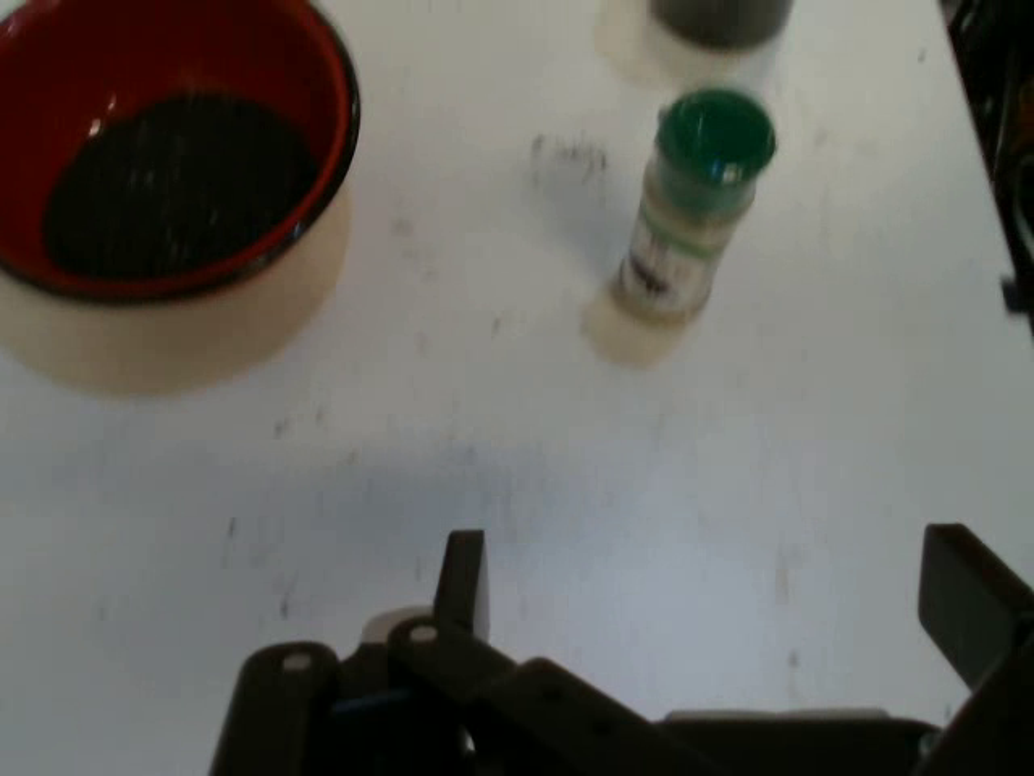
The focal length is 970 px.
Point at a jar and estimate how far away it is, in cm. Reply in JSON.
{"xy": [716, 136], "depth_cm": 31.6}
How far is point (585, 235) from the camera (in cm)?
41.7
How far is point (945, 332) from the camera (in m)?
0.40
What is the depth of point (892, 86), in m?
0.45
